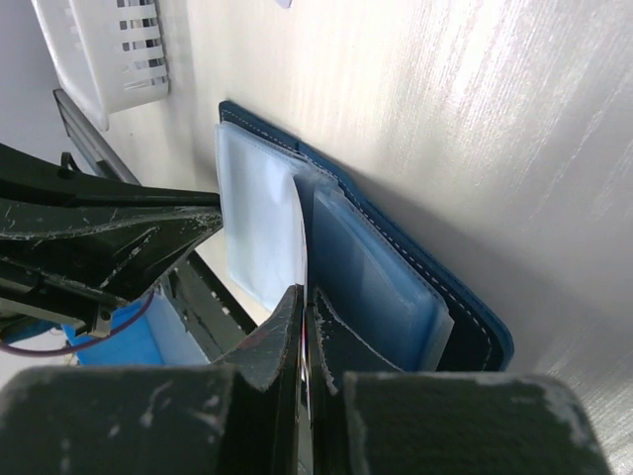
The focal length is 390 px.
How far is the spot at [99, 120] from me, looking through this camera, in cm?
21.2 centimeters.

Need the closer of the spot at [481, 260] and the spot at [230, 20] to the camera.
The spot at [481, 260].

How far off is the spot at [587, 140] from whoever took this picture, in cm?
7.3 centimeters.

